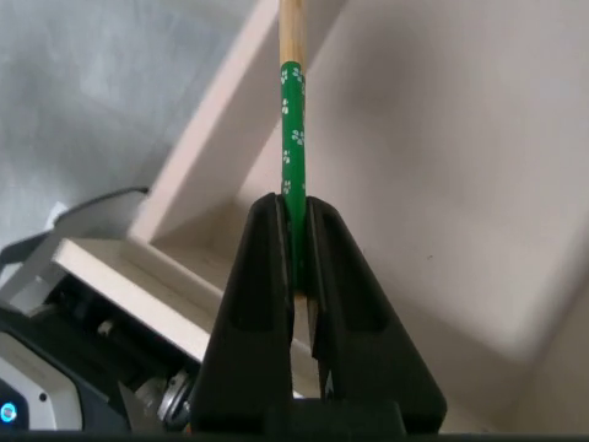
Please determine how far apart the drawer floor seen at 449,160 and pixel 0,167 are. [cm] Round it. Return JSON.
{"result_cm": 94}
If you stretched a string from pixel 322,117 straight to pixel 382,108, how long would it be? [cm] Round it. Return JSON.
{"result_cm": 6}
Can you tell how far the drawer floor seen at 449,160 is from the camera? [cm] Round it. Return JSON.
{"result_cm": 40}
distance from camera to pixel 558,313? [cm] Round it. Return JSON.
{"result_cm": 38}
I want to know how far pixel 80,177 is from the camera. [cm] Round it. Return JSON.
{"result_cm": 83}
Pixel 0,167 or pixel 322,117, which one's closer? Return JSON.
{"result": "pixel 322,117"}
Estimate the camera's range to pixel 382,108. [cm] Round it. Return JSON.
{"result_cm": 41}
